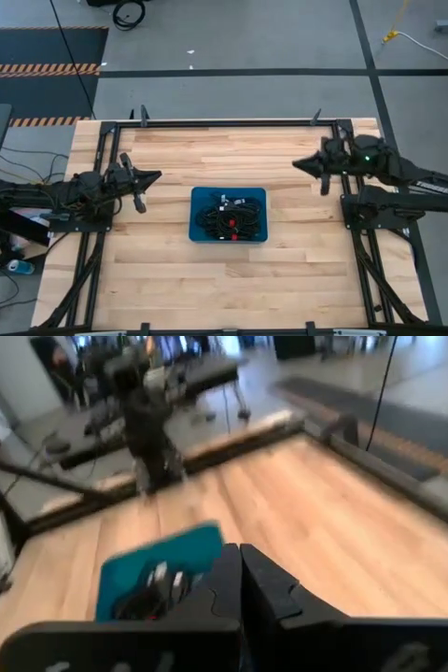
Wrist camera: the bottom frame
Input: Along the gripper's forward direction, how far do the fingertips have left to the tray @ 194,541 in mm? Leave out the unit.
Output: 304
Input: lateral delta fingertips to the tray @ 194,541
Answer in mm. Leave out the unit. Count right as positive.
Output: -36
